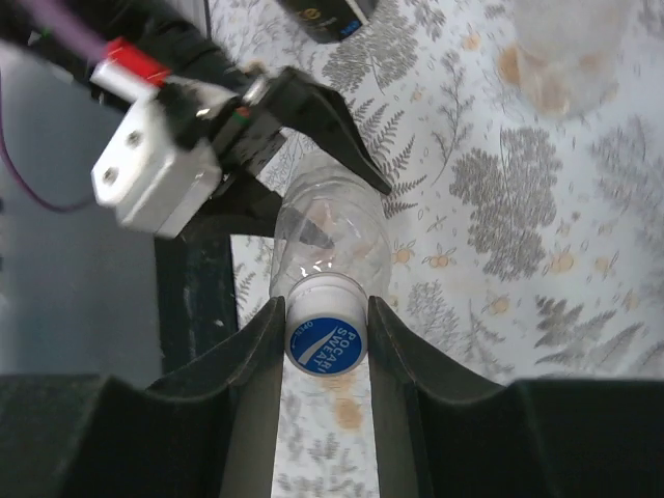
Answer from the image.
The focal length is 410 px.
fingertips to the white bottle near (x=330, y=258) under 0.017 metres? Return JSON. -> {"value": false}
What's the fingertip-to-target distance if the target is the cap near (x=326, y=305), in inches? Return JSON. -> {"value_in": 0.5}
